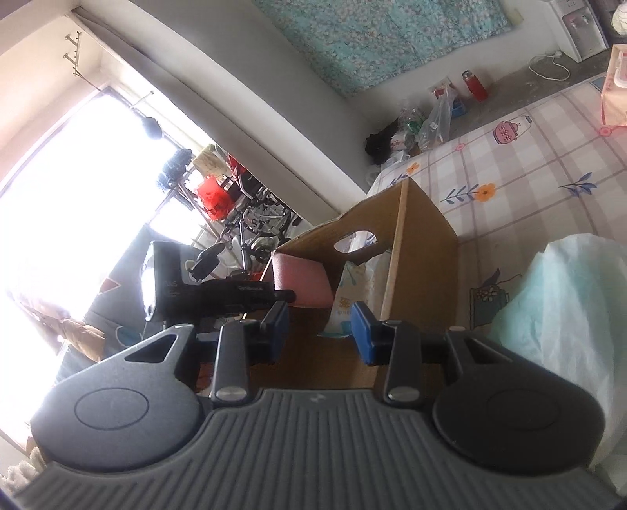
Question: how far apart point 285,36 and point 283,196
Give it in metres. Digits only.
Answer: 1.11

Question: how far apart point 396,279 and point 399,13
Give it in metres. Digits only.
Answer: 1.73

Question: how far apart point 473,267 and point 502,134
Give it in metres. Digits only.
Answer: 0.27

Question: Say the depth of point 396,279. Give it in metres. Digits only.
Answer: 0.25

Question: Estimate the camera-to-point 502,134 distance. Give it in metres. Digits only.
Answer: 0.43

